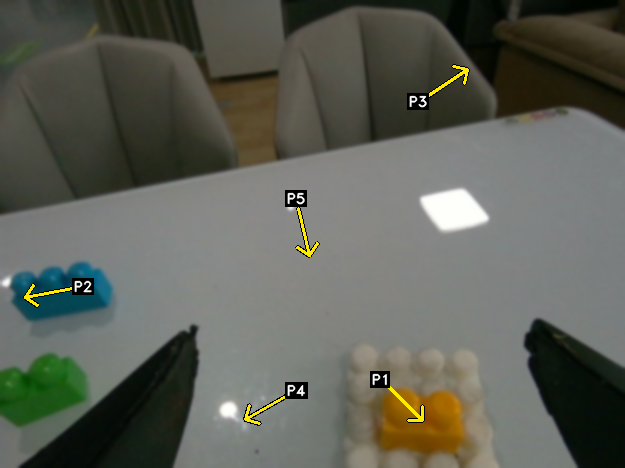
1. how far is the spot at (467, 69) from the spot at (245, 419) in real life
The distance of the spot at (245, 419) from the spot at (467, 69) is about 33.8 inches.
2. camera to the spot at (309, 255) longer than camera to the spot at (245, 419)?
Yes
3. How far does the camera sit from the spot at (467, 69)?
From the viewpoint of this photo, the spot at (467, 69) is 35.6 inches away.
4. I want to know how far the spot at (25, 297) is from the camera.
As far as I can tell, the spot at (25, 297) is 18.2 inches from the camera.
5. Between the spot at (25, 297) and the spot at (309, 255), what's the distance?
The real-world distance between the spot at (25, 297) and the spot at (309, 255) is approximately 13.3 inches.
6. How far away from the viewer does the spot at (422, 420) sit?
The spot at (422, 420) sits 12.4 inches from the camera.
